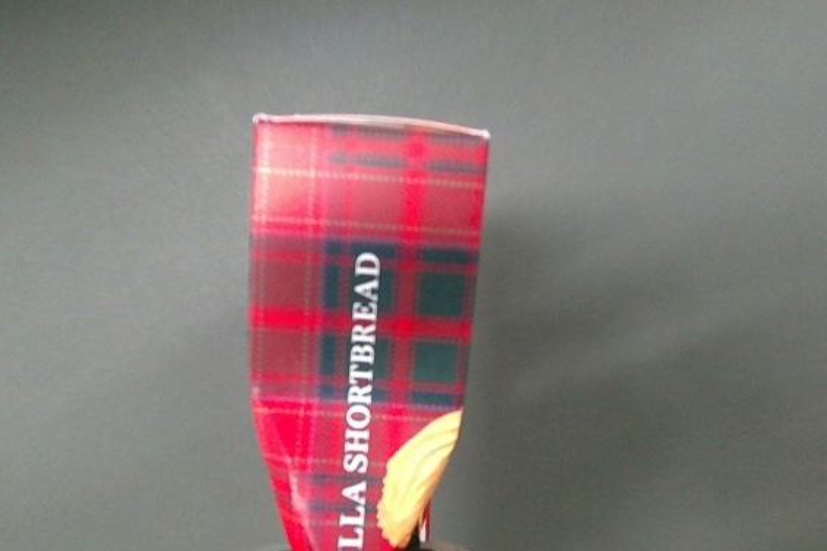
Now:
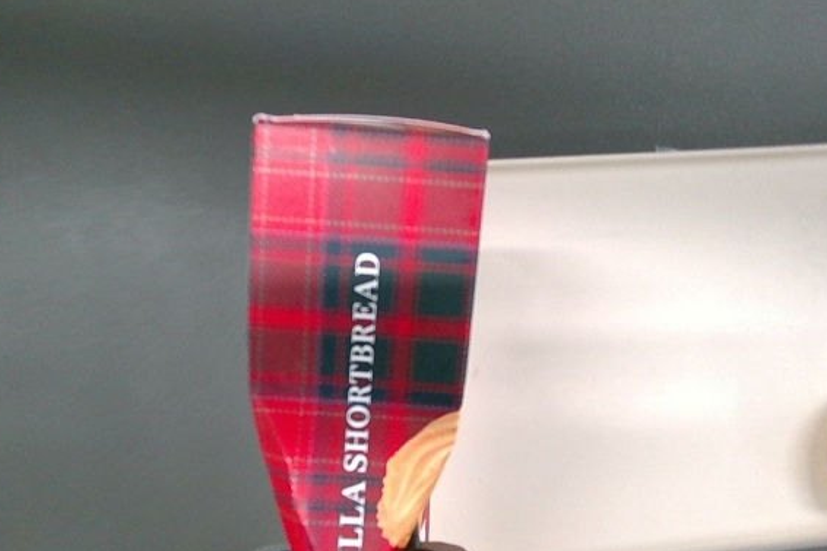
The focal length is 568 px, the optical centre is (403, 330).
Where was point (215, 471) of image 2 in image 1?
[820, 157]
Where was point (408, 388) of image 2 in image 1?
moved
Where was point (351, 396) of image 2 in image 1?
moved
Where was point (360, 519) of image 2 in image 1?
moved
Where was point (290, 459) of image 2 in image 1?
moved
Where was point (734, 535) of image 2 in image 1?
out of view
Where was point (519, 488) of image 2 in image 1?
out of view
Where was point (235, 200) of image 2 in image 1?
out of view
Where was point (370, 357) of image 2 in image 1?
moved
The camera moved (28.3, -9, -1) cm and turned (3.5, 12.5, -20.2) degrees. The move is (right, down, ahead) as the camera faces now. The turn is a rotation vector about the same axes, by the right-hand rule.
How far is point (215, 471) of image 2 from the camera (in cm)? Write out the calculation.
Same point in image 1: (820, 157)
Lens distortion: small
Without the rotation = (820, 157) rotated by (-3.5, -12.5, 20.2) degrees = (675, 326)
Shift in x = 675 - 215 = 460 px
Pixels from centre = 675 - 403 = 272 px
Depth = (focal length * move right - pixels from centre * move ahead) / shift = (568 * 28.3 - 272 * (-1)) / 460 = (16074.4 - (-272)) / 460 = 16346.4 / 460 = 35.5 cm
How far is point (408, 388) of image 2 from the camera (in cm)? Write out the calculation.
Same point in image 1: it moved, so can't triangulate
Depth: about 10.2 cm
